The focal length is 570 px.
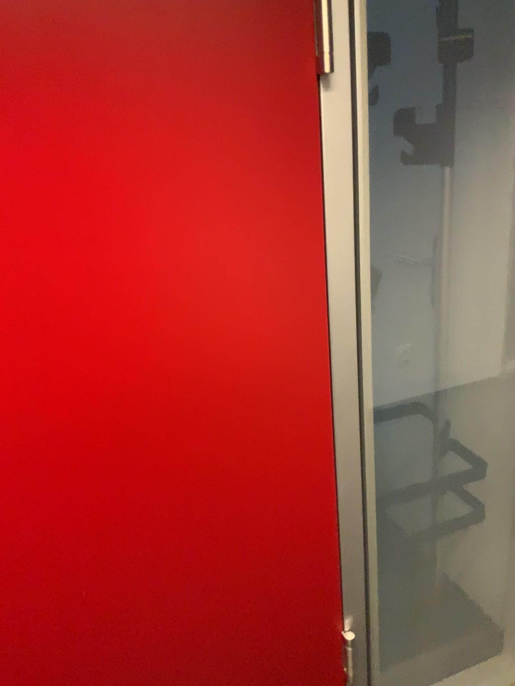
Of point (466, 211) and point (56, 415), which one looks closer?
point (56, 415)

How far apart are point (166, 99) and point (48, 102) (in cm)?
15

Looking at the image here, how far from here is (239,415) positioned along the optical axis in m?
0.92

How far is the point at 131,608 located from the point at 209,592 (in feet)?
0.44

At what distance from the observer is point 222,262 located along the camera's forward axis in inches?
32.8

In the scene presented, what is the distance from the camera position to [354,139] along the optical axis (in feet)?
2.77

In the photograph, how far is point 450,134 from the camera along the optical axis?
4.53 ft

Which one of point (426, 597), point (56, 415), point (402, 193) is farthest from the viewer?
point (402, 193)

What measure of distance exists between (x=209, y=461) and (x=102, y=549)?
216 millimetres

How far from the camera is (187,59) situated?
0.73 metres

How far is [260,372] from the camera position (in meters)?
0.91

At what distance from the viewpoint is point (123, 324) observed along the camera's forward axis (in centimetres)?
81

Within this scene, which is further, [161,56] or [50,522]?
[50,522]

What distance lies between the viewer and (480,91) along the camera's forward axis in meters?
1.27

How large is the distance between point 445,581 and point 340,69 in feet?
3.44

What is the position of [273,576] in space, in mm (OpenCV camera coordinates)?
(32, 441, 1042)

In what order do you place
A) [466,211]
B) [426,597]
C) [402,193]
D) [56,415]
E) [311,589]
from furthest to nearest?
[402,193] > [466,211] > [426,597] > [311,589] > [56,415]

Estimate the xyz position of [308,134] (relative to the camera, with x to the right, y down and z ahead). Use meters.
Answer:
(0.08, -0.29, 0.82)

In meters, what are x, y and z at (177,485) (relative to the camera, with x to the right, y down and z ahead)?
(-0.13, 0.24, 0.91)

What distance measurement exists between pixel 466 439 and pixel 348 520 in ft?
2.19

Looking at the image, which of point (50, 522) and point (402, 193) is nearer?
point (50, 522)

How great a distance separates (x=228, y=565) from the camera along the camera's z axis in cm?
100

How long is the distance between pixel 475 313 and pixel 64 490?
107 centimetres
